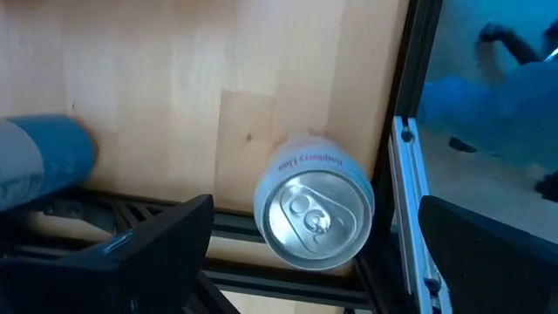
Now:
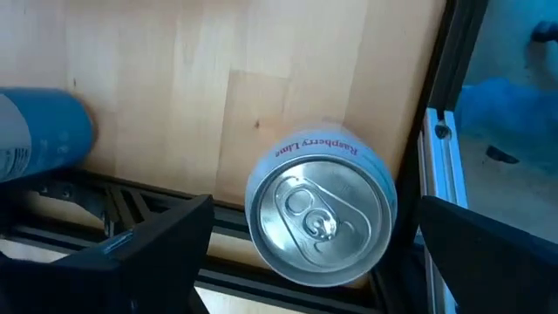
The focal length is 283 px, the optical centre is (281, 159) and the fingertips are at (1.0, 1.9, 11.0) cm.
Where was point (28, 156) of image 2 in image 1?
[41, 178]
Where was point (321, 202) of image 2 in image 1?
[317, 203]
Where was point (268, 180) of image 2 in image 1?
[274, 190]
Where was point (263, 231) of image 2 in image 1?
[271, 229]
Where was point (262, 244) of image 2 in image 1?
[271, 240]
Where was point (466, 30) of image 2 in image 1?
[423, 44]
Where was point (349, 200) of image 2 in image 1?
[338, 201]
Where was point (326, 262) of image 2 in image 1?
[322, 250]
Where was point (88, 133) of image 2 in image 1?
[89, 154]
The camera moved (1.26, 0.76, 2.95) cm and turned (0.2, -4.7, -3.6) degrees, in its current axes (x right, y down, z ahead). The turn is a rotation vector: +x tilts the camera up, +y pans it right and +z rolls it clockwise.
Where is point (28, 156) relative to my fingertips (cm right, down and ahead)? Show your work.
In image 1: (41, 178)
Lens distortion: small
Without the rotation = (41, 178) rotated by (-0.2, 4.7, 3.6) degrees = (78, 164)
Disparity in x = 78 - 28 = 50 px
Pixels from centre = 78 - 281 = -203 px
Depth = (focal length * move right - pixels from centre * move ahead) / disparity = (283 * 1.26 - (-203) * 2.95) / 50 = (356.58 - (-598.85)) / 50 = 955.43 / 50 = 19.1 cm
Right of the camera ≈ -17.3 cm
Down from the camera ≈ -0.2 cm
Offset = (right, down, depth) - fingertips = (-17.3, -0.2, 19.1) - (1.0, 1.9, 11.0) = (-18.3, -2.1, 8.1) cm
Would closing now pinch that exact spot? no
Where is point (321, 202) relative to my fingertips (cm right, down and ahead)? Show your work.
In image 1: (317, 203)
Lens distortion: small
Without the rotation = (317, 203) rotated by (-0.2, 4.7, 3.6) degrees = (338, 208)
Disparity in x = 338 - 321 = 17 px
Pixels from centre = 338 - 281 = 57 px
Depth = (focal length * move right - pixels from centre * move ahead) / disparity = (283 * 1.26 - 57 * 2.95) / 17 = (356.58 - 168.15) / 17 = 188.43 / 17 = 11.1 cm
Right of the camera = (x - centre x) * depth / focal length = (321 - 281) * 11.1 / 283 = 1.6 cm
Down from the camera = (y - centre y) * depth / focal length = (202 - 159) * 11.1 / 283 = 1.7 cm
Offset = (right, down, depth) - fingertips = (1.6, 1.7, 11.1) - (1.0, 1.9, 11.0) = (0.6, -0.2, 0.1) cm
Would closing now pinch that exact spot? yes
